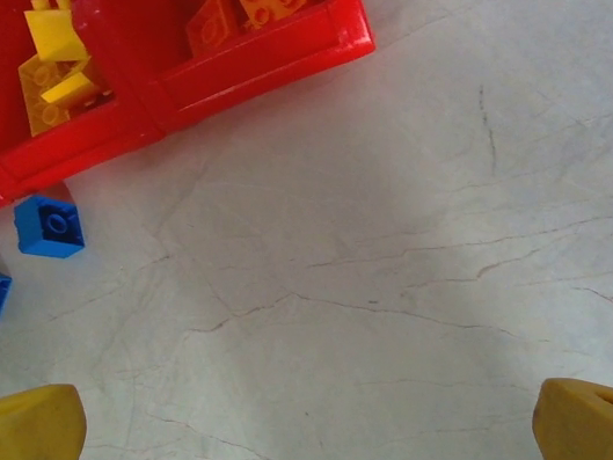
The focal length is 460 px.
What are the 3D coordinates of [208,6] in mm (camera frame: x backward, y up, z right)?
(-257, 127, -56)

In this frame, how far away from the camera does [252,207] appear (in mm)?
253

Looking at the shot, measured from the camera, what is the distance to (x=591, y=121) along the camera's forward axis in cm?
19.9

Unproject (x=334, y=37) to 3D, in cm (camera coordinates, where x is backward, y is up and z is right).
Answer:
(-21.0, 8.8, 1.3)

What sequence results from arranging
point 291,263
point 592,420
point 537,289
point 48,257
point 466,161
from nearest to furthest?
point 592,420 → point 537,289 → point 466,161 → point 291,263 → point 48,257

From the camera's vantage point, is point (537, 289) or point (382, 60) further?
point (382, 60)

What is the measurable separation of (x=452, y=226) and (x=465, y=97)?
0.208ft

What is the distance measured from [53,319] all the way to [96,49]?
6.92 inches

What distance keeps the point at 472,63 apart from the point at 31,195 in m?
0.262

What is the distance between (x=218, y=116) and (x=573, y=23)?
18.7 cm

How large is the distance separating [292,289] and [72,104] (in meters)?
0.178

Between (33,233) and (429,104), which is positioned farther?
(33,233)

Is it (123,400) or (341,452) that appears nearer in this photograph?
(341,452)

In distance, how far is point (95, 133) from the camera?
0.250 m

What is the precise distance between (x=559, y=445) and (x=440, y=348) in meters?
0.120

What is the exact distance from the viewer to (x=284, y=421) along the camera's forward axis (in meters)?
0.225

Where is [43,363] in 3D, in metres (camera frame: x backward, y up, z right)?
(-0.290, -0.086, -0.171)

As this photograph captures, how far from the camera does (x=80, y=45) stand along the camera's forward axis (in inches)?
10.75

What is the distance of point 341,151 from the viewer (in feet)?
0.785

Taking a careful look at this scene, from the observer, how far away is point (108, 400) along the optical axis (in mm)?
266

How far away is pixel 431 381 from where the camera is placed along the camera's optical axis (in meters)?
0.204

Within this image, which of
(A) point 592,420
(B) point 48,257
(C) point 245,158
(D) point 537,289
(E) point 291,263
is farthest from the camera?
(B) point 48,257

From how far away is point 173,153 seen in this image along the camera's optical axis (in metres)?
0.280
